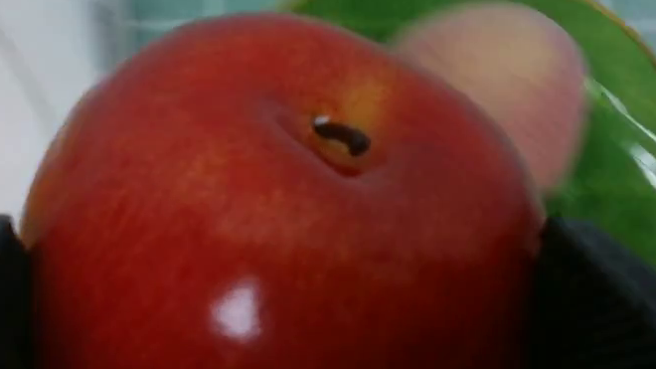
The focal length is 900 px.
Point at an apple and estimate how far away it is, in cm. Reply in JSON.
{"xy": [283, 217], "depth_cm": 9.1}
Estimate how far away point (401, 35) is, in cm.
30.8
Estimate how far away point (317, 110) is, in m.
0.104
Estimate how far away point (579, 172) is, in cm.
36.4
